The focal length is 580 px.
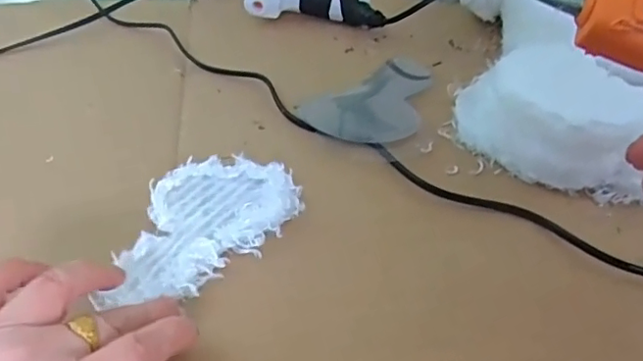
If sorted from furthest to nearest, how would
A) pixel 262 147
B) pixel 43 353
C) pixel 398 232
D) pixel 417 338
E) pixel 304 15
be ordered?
pixel 304 15 → pixel 262 147 → pixel 398 232 → pixel 417 338 → pixel 43 353

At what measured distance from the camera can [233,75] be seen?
458mm

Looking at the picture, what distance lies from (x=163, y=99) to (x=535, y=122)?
26.8 centimetres

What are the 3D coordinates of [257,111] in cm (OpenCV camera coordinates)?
(-4.7, -5.1, 42.9)

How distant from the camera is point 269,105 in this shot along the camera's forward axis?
43.2cm

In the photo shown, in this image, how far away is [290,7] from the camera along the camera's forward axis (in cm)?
52.1

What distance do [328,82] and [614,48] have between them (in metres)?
0.233

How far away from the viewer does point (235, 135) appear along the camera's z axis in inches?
16.25

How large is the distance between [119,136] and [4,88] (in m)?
0.107

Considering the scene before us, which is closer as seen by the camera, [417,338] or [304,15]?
[417,338]

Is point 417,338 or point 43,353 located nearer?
point 43,353

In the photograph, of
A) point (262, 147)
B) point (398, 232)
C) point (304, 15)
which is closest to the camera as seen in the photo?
point (398, 232)

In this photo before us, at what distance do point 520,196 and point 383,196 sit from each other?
87 millimetres

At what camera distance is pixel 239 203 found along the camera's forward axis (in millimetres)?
353

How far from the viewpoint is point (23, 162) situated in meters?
0.386

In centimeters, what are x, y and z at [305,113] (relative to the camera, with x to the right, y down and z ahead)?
(-1.2, -4.9, 42.5)

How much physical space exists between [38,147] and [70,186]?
44 mm

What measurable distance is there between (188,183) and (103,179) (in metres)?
0.063

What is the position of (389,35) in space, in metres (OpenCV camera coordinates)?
(0.060, -0.128, 0.513)

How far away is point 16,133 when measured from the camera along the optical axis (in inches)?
15.89

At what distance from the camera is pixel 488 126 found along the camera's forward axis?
1.284 ft

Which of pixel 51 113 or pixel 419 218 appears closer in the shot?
pixel 419 218

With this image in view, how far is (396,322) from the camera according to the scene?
0.311 metres
